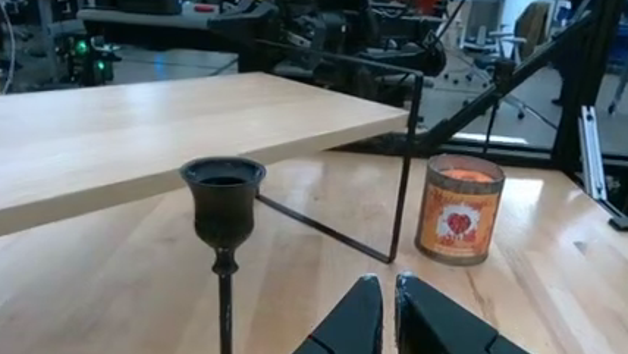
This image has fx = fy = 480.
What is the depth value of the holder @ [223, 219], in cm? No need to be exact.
18 centimetres
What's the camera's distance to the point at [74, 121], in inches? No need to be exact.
12 inches
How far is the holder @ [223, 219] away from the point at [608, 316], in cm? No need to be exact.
37 centimetres
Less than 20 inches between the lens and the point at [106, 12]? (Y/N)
N
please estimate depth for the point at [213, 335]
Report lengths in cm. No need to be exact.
34 centimetres
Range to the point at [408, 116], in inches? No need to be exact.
16 inches
